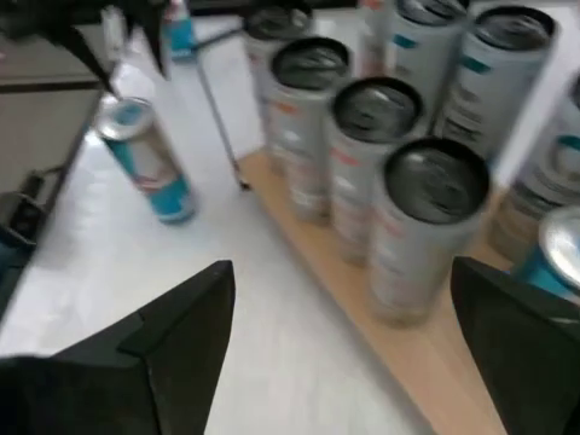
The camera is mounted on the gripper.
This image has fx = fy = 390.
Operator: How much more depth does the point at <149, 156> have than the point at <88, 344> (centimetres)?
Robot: Roughly 27.7 cm.
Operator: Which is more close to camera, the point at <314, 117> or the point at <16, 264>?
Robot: The point at <314, 117>.
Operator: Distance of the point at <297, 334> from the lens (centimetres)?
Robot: Roughly 35.5 cm.
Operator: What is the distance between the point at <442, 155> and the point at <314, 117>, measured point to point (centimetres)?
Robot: Roughly 8.5 cm.
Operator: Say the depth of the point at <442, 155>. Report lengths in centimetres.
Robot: Roughly 19.7 cm.
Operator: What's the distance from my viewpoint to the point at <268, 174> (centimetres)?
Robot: Roughly 40.1 cm.
